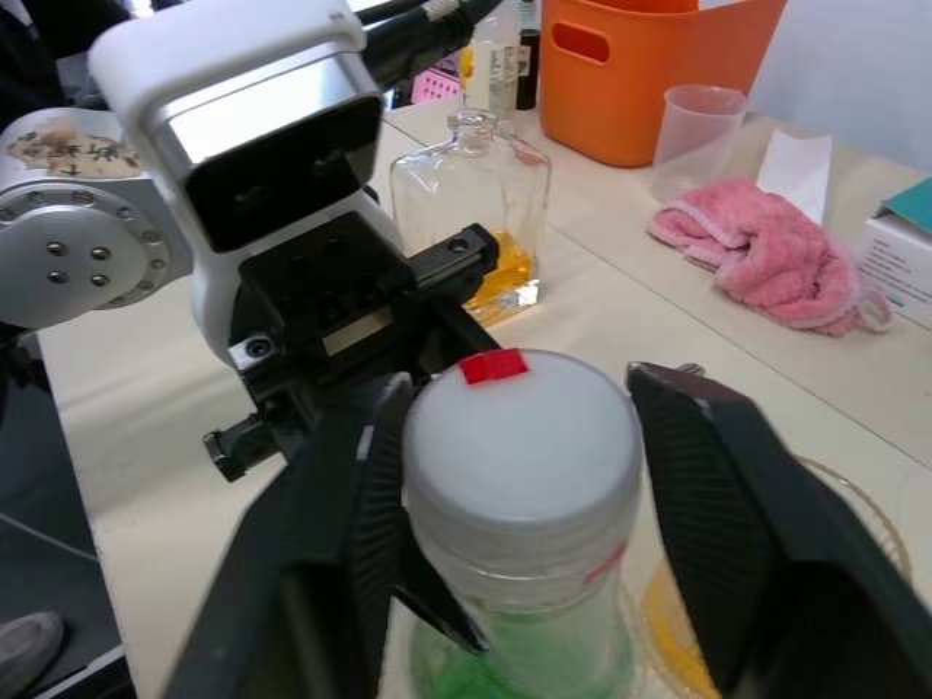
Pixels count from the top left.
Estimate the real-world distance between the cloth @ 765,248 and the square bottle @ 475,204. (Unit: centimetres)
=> Roughly 21.4 cm.
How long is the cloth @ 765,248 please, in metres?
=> Roughly 0.166 m.
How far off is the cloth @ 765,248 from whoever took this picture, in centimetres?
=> Roughly 40.1 cm.
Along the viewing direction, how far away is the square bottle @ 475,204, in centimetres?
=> Roughly 34.3 cm.
